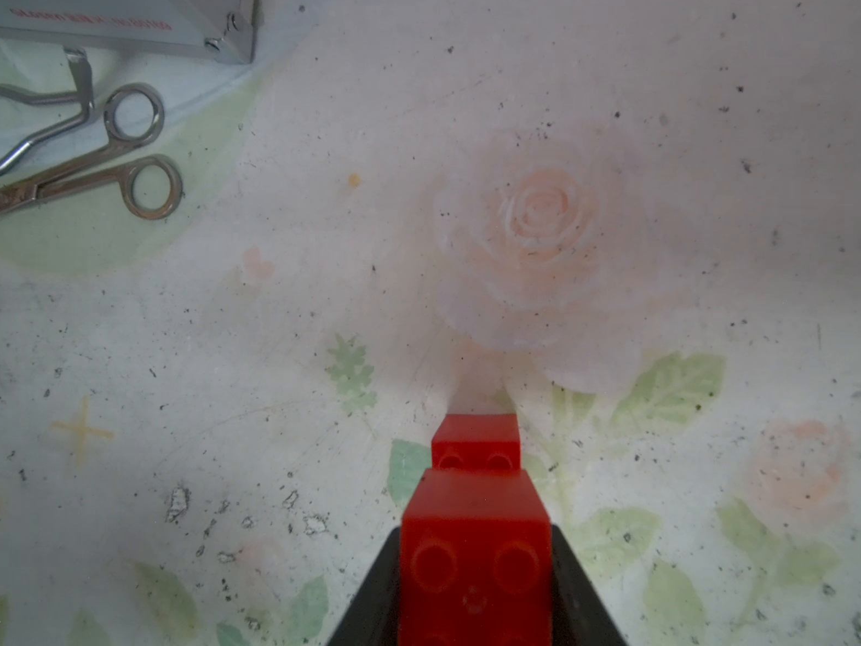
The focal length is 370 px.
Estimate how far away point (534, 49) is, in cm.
16.6
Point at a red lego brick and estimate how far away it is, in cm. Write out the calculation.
Pixel: (475, 556)
Endpoints: (400, 557), (551, 559)
Span in the image = sqrt((551 - 400)**2 + (559 - 557)**2) = 151 px
True span ~ 3.1 cm
Distance = focal length * true span / span in the image = 370 * 3.1 / 151 = 7.6 cm
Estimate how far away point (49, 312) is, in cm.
18.5
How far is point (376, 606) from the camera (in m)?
0.07
